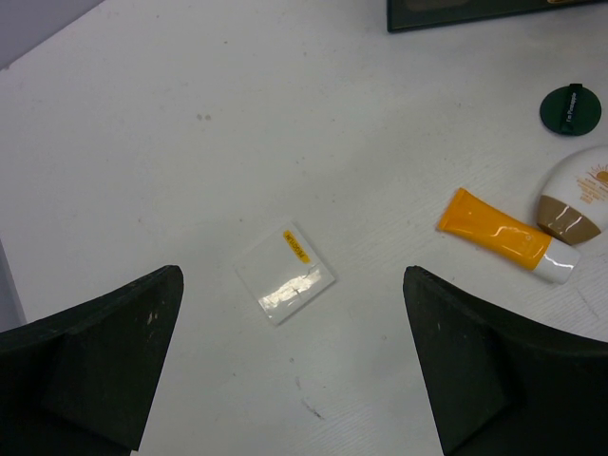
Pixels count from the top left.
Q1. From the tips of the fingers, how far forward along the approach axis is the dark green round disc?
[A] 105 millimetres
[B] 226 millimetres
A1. B

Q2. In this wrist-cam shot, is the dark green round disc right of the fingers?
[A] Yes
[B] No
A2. A

